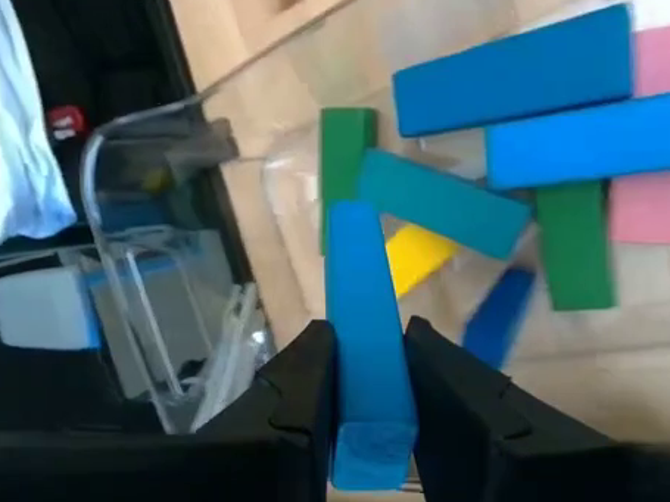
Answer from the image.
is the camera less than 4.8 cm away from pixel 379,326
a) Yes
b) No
b
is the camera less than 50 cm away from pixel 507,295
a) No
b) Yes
b
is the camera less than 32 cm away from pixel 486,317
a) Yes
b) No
a
